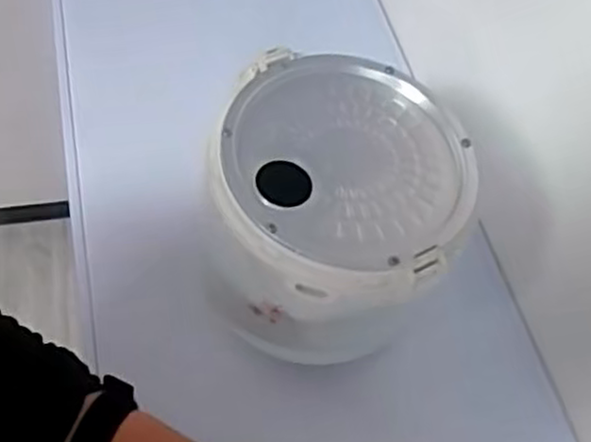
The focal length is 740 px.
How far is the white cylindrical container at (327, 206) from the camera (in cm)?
59.5
